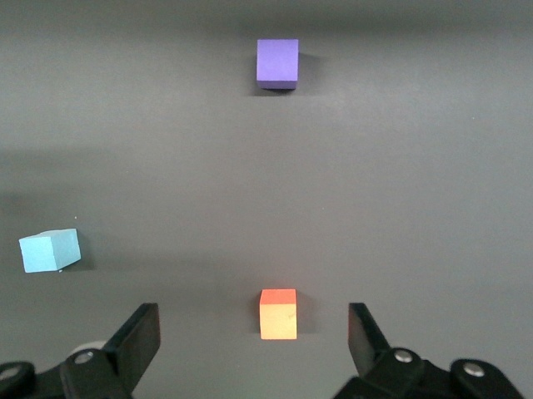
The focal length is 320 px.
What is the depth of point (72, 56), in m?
0.551
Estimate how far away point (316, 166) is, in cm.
55.4
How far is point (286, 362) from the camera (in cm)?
60.7
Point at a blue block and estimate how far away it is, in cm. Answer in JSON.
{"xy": [50, 250], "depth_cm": 53.7}
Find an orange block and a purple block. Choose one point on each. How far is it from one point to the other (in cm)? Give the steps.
Orange block: pixel (279, 312), depth ≈ 53.4 cm
Purple block: pixel (276, 63), depth ≈ 48.3 cm
Offset in the image plane ≈ 39.3 cm
Depth offset = 53.4 - 48.3 = 5.1 cm
Total distance = √(offset in the image plane² + depth offset²) = √(39.3² + 5.1²) = 39.6 cm
